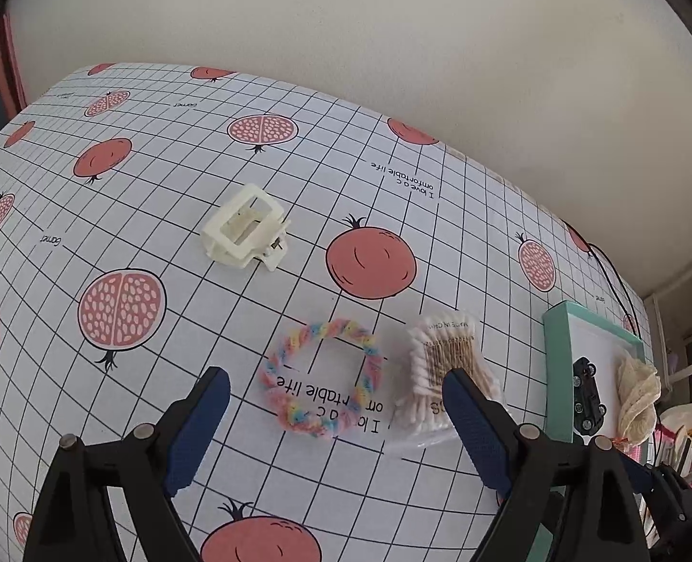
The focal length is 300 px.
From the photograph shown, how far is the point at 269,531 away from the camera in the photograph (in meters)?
0.12

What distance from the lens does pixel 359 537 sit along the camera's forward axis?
12.5 centimetres

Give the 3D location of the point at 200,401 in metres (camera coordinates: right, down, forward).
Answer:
(-0.048, 0.040, 0.083)

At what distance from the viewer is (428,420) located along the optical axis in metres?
0.15

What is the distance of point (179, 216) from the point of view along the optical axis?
0.19m

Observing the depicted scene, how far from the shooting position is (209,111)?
263 mm

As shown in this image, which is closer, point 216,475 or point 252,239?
point 216,475

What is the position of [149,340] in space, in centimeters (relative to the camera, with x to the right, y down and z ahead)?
(-12.0, 3.6, 15.0)

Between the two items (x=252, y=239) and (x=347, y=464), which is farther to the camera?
(x=252, y=239)

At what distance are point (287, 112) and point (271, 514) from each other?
1.172 feet

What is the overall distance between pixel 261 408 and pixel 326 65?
1.413 ft

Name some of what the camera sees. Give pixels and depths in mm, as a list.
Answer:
- rainbow scrunchie (321, 379): 168 mm

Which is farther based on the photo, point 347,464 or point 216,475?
point 347,464

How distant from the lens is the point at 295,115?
0.29 meters

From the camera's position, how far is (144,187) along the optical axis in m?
0.20

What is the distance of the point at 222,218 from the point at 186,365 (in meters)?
0.09

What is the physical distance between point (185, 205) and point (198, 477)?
0.627 ft

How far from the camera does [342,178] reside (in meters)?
0.25
